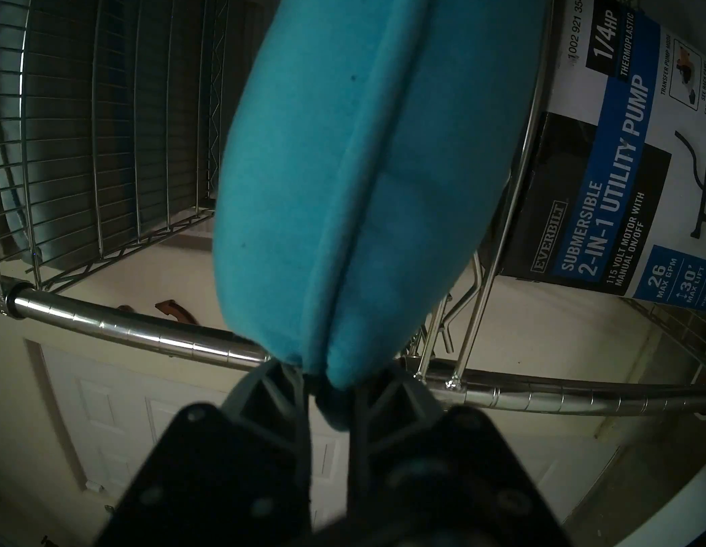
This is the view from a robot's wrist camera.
Camera-to-pixel column 641, row 220 range? In centimeters, please. Answer in JSON.
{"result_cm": 20.9}
Estimate how far from the lens pixel column 268, row 296 is. In centimeters, please. Answer in JSON.
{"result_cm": 8.5}
Calculate the distance from pixel column 582, row 52 to pixel column 220, row 332. In centimeters, please. Answer in JSON.
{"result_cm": 29.9}
Kindly provide the distance between pixel column 615, row 393 and pixel column 641, row 220. In centimeters, please. Answer in JSON.
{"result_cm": 12.5}
Which is farther out, pixel column 615, row 393 or pixel column 582, row 52? Answer in JSON.
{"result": "pixel column 615, row 393"}
distance camera pixel column 77, row 156
In centimeters, please. Answer in JSON.
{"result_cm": 28.8}
